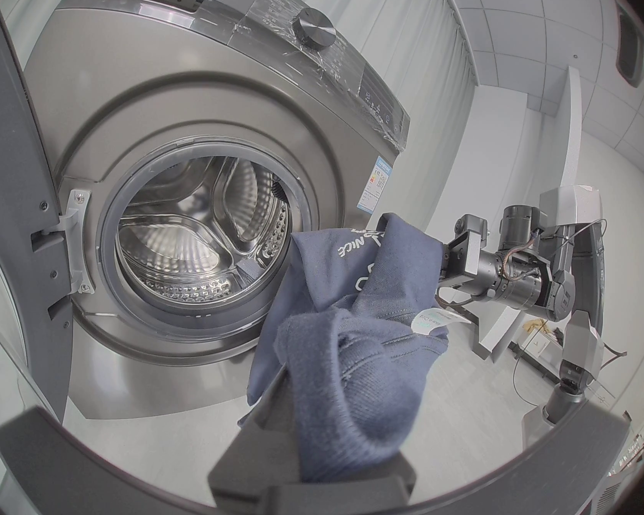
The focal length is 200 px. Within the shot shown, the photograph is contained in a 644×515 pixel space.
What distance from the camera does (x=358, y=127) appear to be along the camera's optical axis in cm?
28.7

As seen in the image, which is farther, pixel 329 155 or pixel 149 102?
pixel 329 155

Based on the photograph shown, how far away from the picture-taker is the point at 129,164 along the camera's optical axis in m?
0.136

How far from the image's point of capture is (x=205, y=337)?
0.301 meters

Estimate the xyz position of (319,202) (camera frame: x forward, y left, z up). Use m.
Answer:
(0.331, 0.004, 0.094)

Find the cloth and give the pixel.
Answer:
(354, 370)

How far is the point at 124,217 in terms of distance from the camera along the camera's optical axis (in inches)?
13.14

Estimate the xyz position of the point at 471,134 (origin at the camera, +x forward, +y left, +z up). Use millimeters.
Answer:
(1845, -1855, 1467)

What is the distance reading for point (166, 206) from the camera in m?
0.392

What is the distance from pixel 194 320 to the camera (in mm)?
311

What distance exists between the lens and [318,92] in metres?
0.215

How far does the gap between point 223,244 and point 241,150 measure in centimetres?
40.9

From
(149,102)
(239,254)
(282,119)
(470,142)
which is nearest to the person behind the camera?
(149,102)

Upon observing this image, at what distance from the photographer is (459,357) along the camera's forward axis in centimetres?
125.3

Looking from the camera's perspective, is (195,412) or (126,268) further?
(195,412)

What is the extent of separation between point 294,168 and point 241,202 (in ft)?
1.076

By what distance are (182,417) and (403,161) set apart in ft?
5.687

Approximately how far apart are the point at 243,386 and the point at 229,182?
21.55 inches
